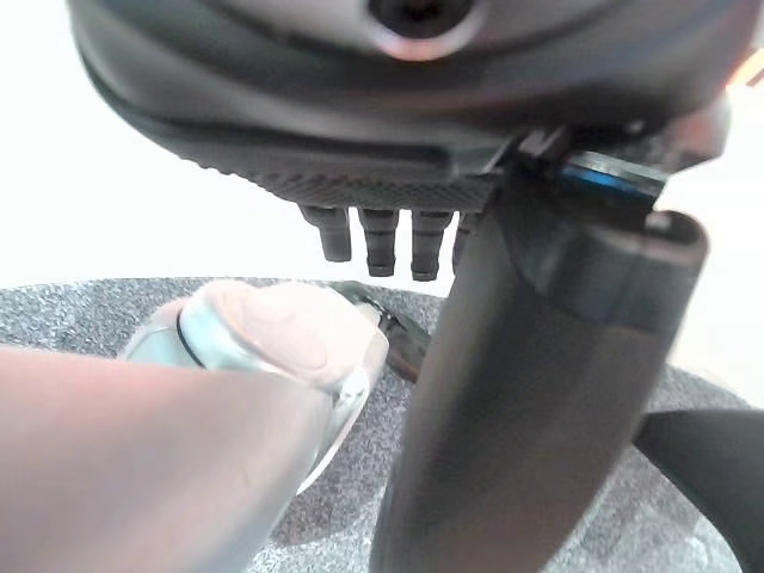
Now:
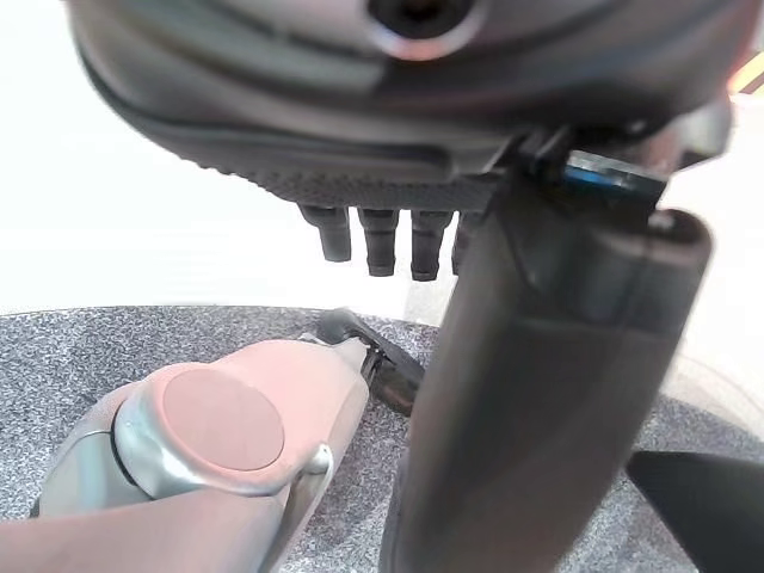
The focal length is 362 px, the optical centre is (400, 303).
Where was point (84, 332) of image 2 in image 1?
[93, 303]
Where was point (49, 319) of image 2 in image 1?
[56, 290]
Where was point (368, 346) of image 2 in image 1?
[380, 313]
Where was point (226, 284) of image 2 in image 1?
[237, 256]
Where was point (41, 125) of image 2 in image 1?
[50, 98]
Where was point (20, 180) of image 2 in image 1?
[29, 152]
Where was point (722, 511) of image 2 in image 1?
[722, 456]
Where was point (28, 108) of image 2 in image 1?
[37, 81]
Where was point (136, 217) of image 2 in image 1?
[147, 190]
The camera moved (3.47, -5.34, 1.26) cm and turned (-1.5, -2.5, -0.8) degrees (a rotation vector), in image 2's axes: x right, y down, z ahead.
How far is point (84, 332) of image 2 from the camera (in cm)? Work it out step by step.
Same point in image 1: (93, 303)
Lens distortion: small
Corrected for the turn = (93, 303) rotated by (1.5, 2.5, 0.8) degrees = (119, 290)
Parallax in y = 290 - 332 = -42 px
Pixels from centre = 290 - 303 = -13 px
Depth = (focal length · move down - pixels from centre · move ahead) / parallax = (362 · (-5.34) - (-13) · 1.26) / (-42) = (-1933.08 - (-16.38)) / (-42) = -1916.7 / (-42) = 45.6 cm
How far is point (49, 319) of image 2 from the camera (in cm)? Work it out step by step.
Same point in image 1: (56, 290)
Lens distortion: small
Corrected for the turn = (56, 290) rotated by (1.5, 2.5, 0.8) degrees = (85, 277)
Parallax in y = 277 - 319 = -42 px
Pixels from centre = 277 - 303 = -26 px
Depth = (focal length · move down - pixels from centre · move ahead) / parallax = (362 · (-5.34) - (-26) · 1.26) / (-42) = (-1933.08 - (-32.76)) / (-42) = -1900.32 / (-42) = 45.2 cm
